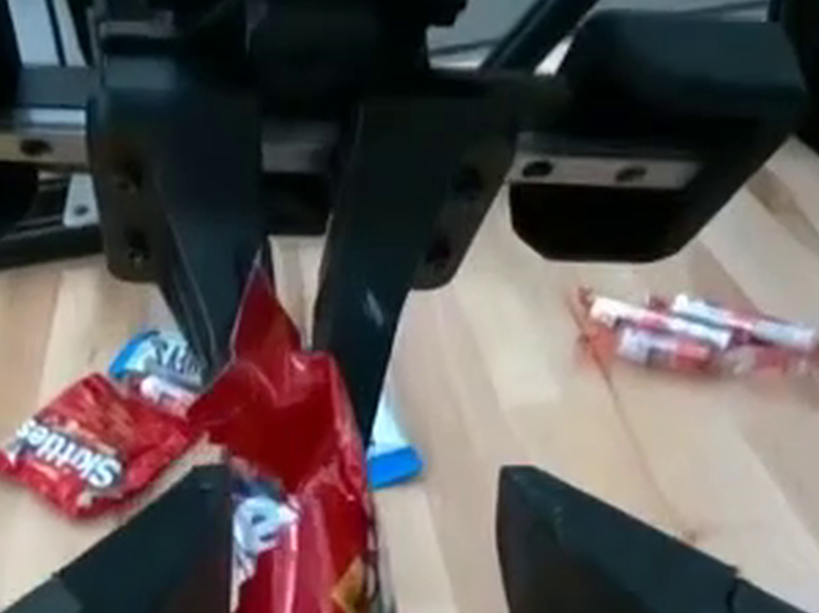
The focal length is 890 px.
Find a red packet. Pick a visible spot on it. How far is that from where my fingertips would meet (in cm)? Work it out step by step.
Where the fingertips would meet: pixel (369, 503), depth ≈ 11.0 cm
Red packet: pixel (91, 433), depth ≈ 40.6 cm
Ahead = object depth - fingertip depth = 40.6 - 11.0 = 29.6 cm
Right of the fingertips ≈ -9.9 cm
Down from the fingertips ≈ 2.0 cm
Distance = √(ahead² + right² + down²) = √(29.6² + (-9.9)² + 2.0²) = 31.3 cm
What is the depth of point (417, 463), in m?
0.371
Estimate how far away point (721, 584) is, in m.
0.073
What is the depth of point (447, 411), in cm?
39.8
